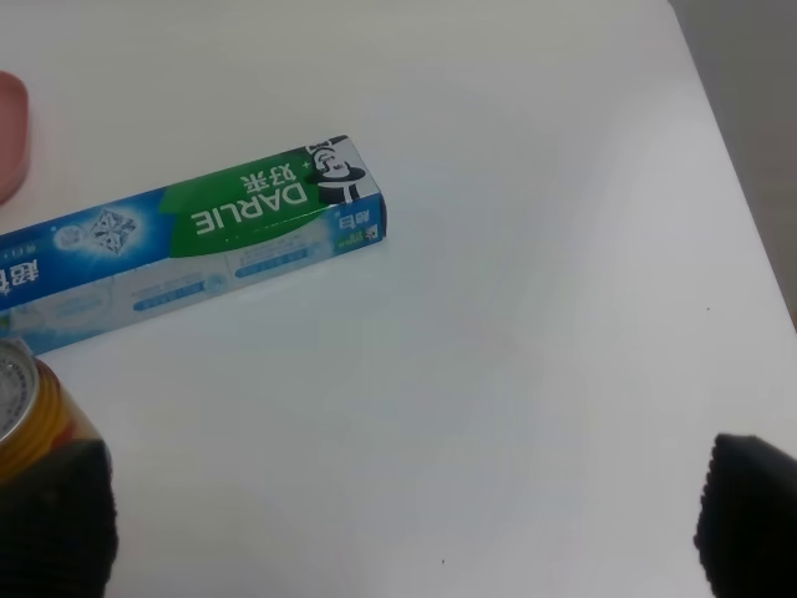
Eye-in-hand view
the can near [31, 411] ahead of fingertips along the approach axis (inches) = 7
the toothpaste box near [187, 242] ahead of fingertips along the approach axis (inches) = 12
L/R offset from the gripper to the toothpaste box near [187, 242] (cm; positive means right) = -11
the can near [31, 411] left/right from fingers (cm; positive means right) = -15
